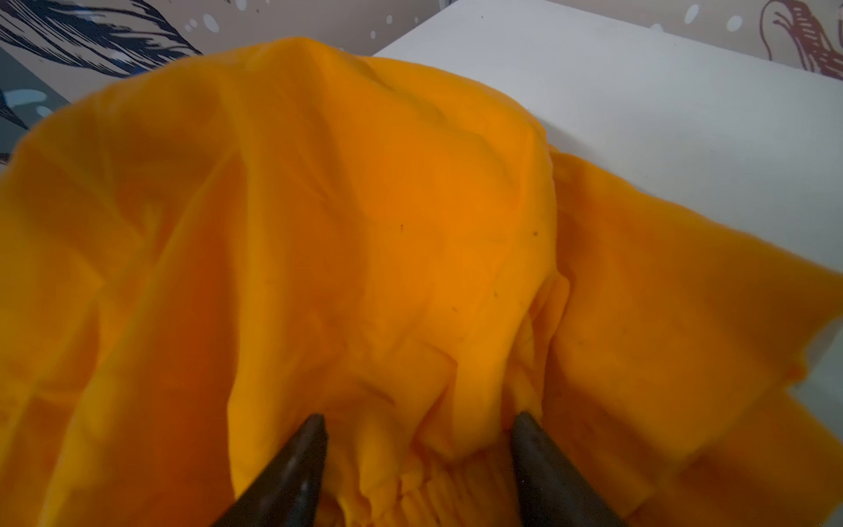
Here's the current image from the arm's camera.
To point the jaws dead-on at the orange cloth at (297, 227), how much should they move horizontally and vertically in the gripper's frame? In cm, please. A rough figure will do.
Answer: It's 4 cm left and 5 cm up in the gripper's frame.
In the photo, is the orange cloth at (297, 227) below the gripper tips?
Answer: No.
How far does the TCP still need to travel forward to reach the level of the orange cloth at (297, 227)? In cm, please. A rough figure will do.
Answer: It's 4 cm.
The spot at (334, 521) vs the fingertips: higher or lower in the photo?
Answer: In the photo, the spot at (334, 521) appears lower than the fingertips.
